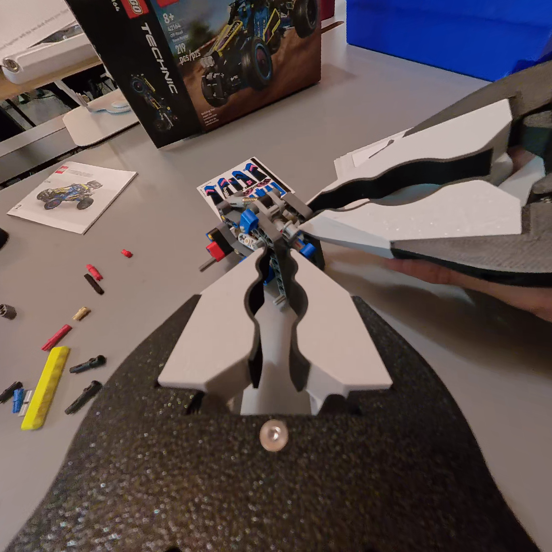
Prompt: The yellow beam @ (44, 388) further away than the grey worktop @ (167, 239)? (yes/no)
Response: No

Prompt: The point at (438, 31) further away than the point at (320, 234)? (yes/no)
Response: Yes

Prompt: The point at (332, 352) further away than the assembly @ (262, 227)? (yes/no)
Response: No

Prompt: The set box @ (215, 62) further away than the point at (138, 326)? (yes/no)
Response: Yes

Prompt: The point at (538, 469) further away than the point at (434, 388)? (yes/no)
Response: Yes

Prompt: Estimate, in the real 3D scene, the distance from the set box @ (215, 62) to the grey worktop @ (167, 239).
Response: Approximately 21.9 centimeters

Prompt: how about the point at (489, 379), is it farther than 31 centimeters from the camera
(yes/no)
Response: No

